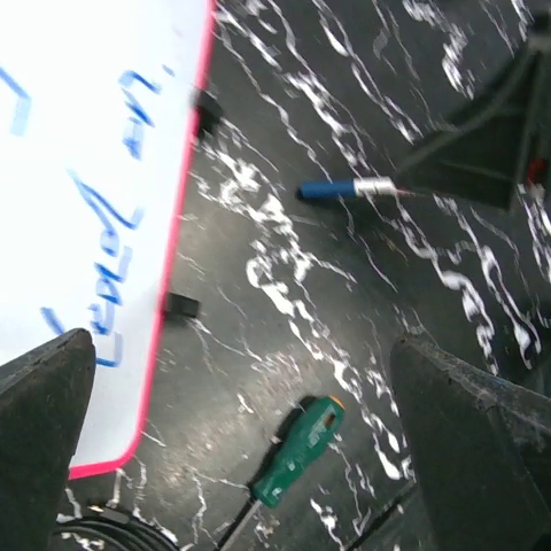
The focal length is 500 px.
Question: Does the TCP fall short of the green-handled screwdriver after 1.5 in along its heading? True or false?
Answer: True.

Question: Give me the side offset to the green-handled screwdriver, measured from the fingertips.
Answer: Right: 1.9 in.

